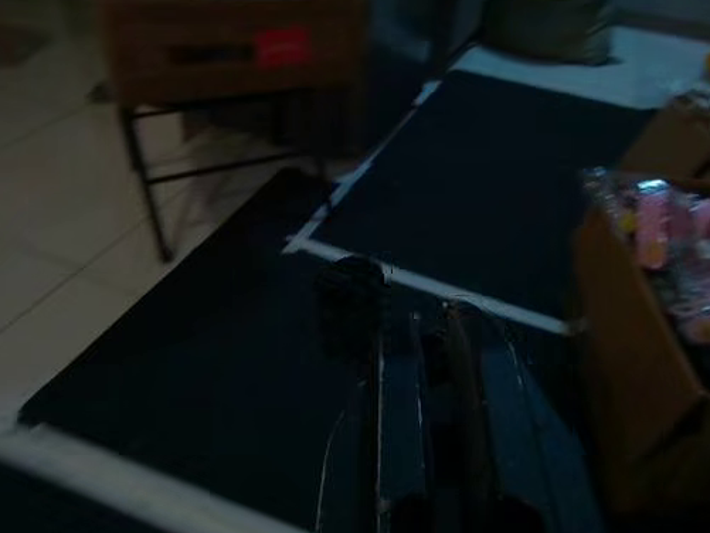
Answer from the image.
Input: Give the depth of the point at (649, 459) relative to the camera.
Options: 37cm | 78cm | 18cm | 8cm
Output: 78cm
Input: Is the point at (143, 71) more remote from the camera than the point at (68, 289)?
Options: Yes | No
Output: No
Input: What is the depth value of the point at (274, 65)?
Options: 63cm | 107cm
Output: 107cm
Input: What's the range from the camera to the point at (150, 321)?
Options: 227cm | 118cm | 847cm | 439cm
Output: 118cm
